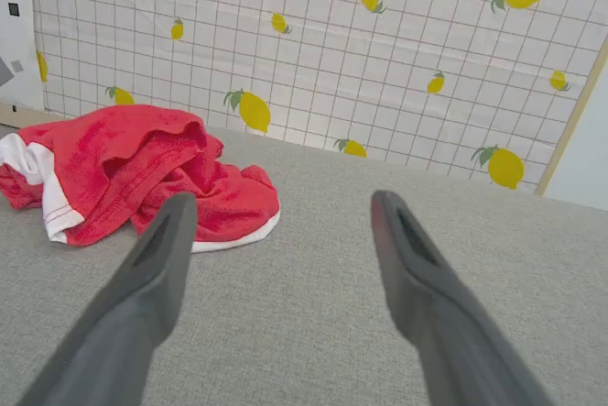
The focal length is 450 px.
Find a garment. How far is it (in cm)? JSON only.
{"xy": [128, 172], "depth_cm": 34.0}
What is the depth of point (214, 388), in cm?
24.4
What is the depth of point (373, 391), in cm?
25.1
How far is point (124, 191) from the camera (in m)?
0.340
